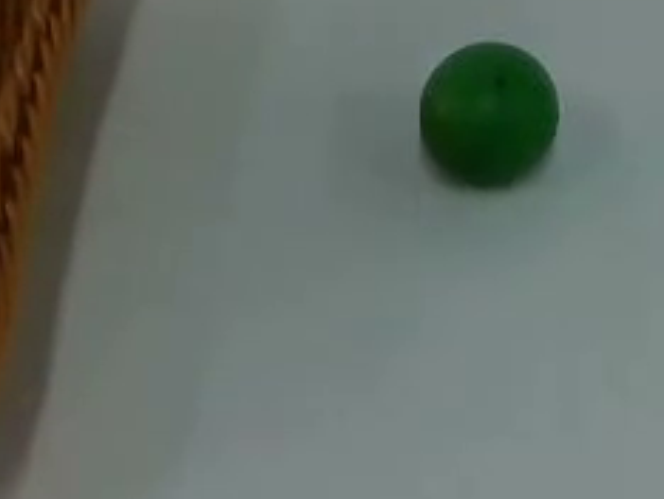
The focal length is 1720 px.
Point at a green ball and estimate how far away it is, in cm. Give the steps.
Position in the image: (486, 103)
Endpoints: (489, 43), (489, 185)
Size in pixels = 185 - 43 = 142 px
Physical size: about 4.5 cm
Distance from the camera = focal length * physical size / size in pixels = 1720 * 4.5 / 142 = 54.5 cm
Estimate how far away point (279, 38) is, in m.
0.604
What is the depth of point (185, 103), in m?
0.584
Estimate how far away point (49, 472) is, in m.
0.485
